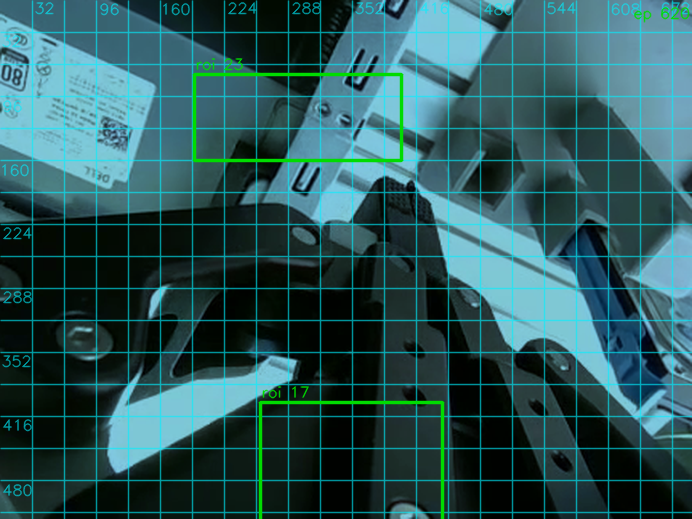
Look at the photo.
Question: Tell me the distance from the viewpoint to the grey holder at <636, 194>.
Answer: Roughly 26.3 centimetres

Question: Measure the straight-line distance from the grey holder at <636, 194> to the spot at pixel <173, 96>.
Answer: Roughly 18.9 centimetres

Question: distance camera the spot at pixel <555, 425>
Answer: Roughly 9.3 centimetres

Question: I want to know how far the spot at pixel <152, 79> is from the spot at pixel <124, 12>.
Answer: Roughly 2.0 centimetres

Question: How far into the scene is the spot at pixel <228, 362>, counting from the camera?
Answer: Roughly 10.8 centimetres

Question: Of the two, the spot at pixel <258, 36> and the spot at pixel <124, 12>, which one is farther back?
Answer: The spot at pixel <258, 36>

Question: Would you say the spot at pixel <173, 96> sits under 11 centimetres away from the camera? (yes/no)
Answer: No

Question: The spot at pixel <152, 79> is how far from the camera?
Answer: Roughly 19.6 centimetres

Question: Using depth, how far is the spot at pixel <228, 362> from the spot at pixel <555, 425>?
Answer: Roughly 5.4 centimetres

